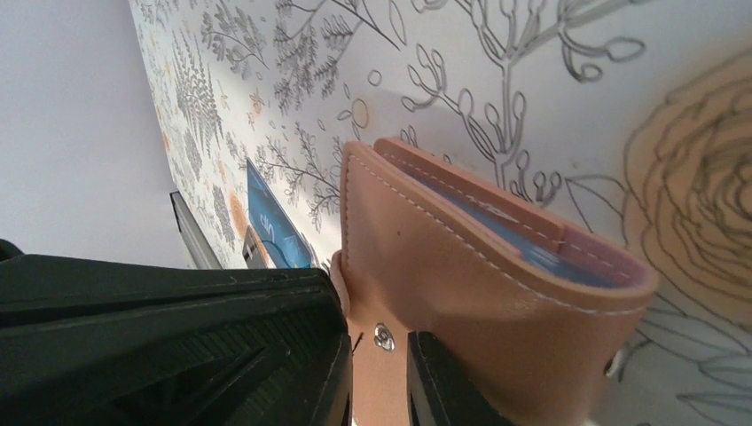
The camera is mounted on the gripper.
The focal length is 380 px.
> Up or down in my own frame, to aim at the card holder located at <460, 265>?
up
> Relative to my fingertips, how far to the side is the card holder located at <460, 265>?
right by 0.6 inches
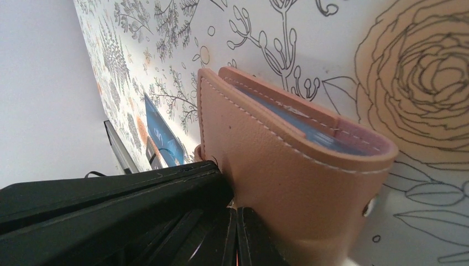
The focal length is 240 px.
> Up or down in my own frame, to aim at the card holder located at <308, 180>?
up
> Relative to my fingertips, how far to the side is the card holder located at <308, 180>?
right by 0.7 inches
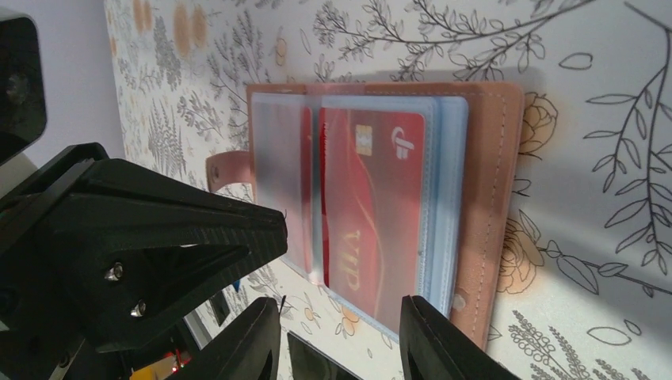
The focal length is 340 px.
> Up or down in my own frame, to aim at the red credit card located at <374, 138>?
up
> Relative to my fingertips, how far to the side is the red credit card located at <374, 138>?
right by 0.4 inches
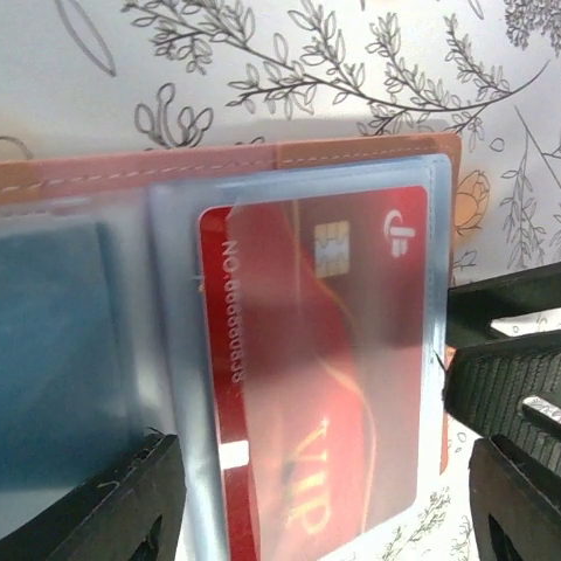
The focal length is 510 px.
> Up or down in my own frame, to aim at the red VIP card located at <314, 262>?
up
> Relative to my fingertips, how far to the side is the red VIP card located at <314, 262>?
left by 0.1 inches
